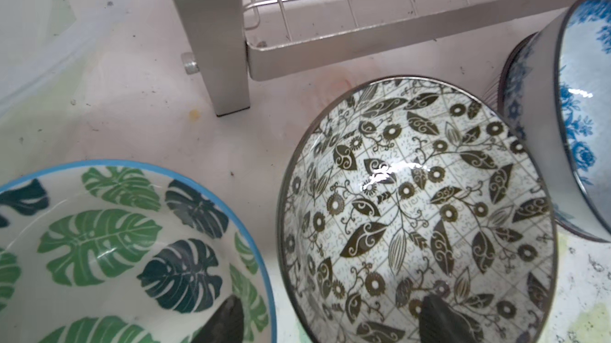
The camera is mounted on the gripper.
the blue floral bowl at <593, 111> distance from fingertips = 21.1 cm
